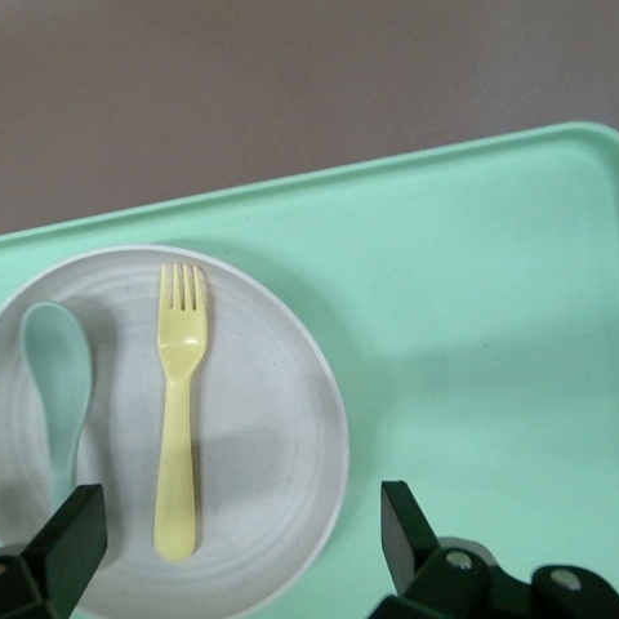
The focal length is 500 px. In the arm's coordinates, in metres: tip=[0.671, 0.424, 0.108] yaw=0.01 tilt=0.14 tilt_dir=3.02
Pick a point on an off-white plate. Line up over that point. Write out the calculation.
Off-white plate: pixel (262, 437)
Spot straight below the gripper: (281, 405)
Offset right in the image ≈ -0.010 m
Offset up in the image ≈ -0.018 m
Image right, in the arm's axes = (cos(yaw), sin(yaw)) = (cos(0.01), sin(0.01)) = (1.000, 0.010)
Image up, in the arm's axes = (-sin(yaw), cos(yaw)) = (-0.010, 1.000)
Move = offset right · image right + offset up · image up = -0.010 · (1.000, 0.010) + (-0.018) · (-0.010, 1.000) = (-0.010, -0.018) m
New position = tip + move = (0.671, 0.424) + (-0.010, -0.018) = (0.661, 0.406) m
Length of the move = √((-0.010)² + (-0.018)²) = 0.021 m
Lined up before the move (within 0.02 m)? 0.021 ≥ 0.02, so no
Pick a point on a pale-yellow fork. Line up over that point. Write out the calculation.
Pale-yellow fork: pixel (178, 413)
Spot straight below the gripper: (281, 405)
Offset right in the image ≈ -0.054 m
Offset up in the image ≈ -0.003 m
Image right, in the arm's axes = (cos(yaw), sin(yaw)) = (cos(0.01), sin(0.01)) = (1.000, 0.010)
Image up, in the arm's axes = (-sin(yaw), cos(yaw)) = (-0.010, 1.000)
Move = offset right · image right + offset up · image up = -0.054 · (1.000, 0.010) + (-0.003) · (-0.010, 1.000) = (-0.054, -0.004) m
New position = tip + move = (0.671, 0.424) + (-0.054, -0.004) = (0.617, 0.420) m
Length of the move = √((-0.054)² + (-0.004)²) = 0.054 m
Lined up before the move (within 0.02 m)? 0.054 ≥ 0.02, so no
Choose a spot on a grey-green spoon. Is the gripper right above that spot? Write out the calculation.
Grey-green spoon: pixel (58, 386)
Spot straight below the gripper: (281, 405)
Offset right in the image ≈ -0.120 m
Offset up in the image ≈ 0.010 m
Image right, in the arm's axes = (cos(yaw), sin(yaw)) = (cos(0.01), sin(0.01)) = (1.000, 0.010)
Image up, in the arm's axes = (-sin(yaw), cos(yaw)) = (-0.010, 1.000)
Move = offset right · image right + offset up · image up = -0.120 · (1.000, 0.010) + 0.010 · (-0.010, 1.000) = (-0.120, 0.009) m
New position = tip + move = (0.671, 0.424) + (-0.120, 0.009) = (0.551, 0.433) m
Length of the move = √((-0.120)² + 0.009²) = 0.120 m
Lined up (within 0.02 m)? 0.120 ≥ 0.02, so no
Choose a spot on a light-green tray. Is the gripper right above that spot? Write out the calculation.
Light-green tray: pixel (480, 323)
Spot straight below the gripper: (281, 405)
Offset right in the image ≈ 0.100 m
Offset up in the image ≈ 0.044 m
Image right, in the arm's axes = (cos(yaw), sin(yaw)) = (cos(0.01), sin(0.01)) = (1.000, 0.010)
Image up, in the arm's axes = (-sin(yaw), cos(yaw)) = (-0.010, 1.000)
Move = offset right · image right + offset up · image up = 0.100 · (1.000, 0.010) + 0.044 · (-0.010, 1.000) = (0.100, 0.045) m
New position = tip + move = (0.671, 0.424) + (0.100, 0.045) = (0.771, 0.469) m
Length of the move = √(0.100² + 0.045²) = 0.110 m
Lined up (within 0.02 m)? 0.110 ≥ 0.02, so no
